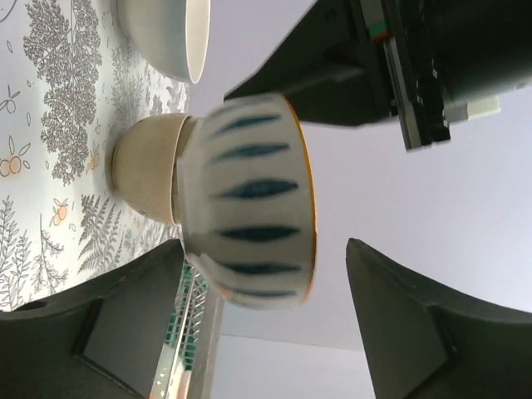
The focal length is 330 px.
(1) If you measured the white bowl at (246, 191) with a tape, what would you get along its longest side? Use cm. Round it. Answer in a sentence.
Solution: The span of the white bowl at (246, 191) along its longest direction is 9 centimetres.
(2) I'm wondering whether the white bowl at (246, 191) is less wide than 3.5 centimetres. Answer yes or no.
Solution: No.
